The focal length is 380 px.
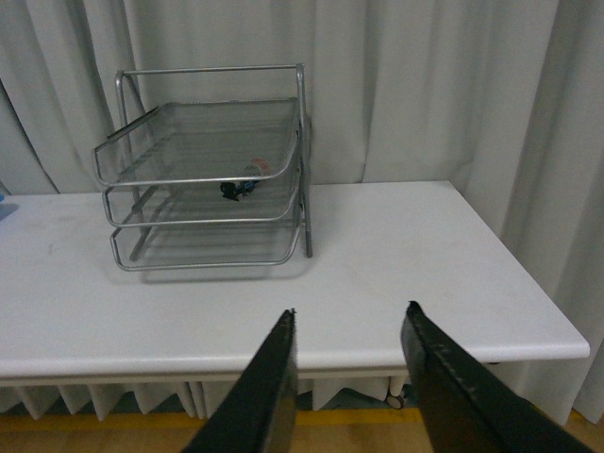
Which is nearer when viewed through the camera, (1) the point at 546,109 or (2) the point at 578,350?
(2) the point at 578,350

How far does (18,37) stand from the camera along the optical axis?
0.635m

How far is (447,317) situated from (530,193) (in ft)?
1.532

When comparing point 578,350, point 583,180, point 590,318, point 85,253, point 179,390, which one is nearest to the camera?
point 578,350

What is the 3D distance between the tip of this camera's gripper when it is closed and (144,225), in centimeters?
44.9

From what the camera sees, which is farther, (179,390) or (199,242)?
(179,390)

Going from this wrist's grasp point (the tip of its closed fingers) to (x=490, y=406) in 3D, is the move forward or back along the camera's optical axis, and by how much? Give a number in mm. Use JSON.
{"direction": "back", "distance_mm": 36}

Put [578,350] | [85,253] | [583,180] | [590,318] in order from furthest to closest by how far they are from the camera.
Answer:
[590,318]
[583,180]
[85,253]
[578,350]

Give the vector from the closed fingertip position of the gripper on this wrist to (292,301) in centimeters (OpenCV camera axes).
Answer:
(-2.2, 7.1, 39.7)

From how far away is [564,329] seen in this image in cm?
44.3

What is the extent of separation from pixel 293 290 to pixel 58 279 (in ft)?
1.137

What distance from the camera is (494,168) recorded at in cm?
71.1

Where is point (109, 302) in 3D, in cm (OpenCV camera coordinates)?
(-25.9, 9.6, 50.1)

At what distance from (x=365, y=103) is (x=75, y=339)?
0.598 metres

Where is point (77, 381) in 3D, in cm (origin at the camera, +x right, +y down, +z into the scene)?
(-26.4, 17.7, 43.7)

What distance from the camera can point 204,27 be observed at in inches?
24.90

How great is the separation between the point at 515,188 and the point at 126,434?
123.4 cm

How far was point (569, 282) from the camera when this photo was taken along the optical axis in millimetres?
832

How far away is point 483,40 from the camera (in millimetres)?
648

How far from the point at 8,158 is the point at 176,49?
0.420 m

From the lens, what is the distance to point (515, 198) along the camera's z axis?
0.778m

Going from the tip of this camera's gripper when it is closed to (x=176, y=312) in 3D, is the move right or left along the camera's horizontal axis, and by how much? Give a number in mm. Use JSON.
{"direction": "left", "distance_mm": 171}

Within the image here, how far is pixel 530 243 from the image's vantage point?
2.700 ft

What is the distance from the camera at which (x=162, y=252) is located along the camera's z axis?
597 millimetres

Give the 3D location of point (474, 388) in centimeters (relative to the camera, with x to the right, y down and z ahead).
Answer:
(3.2, 2.9, 6.9)

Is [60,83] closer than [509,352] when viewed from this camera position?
No

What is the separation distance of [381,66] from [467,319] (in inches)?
17.44
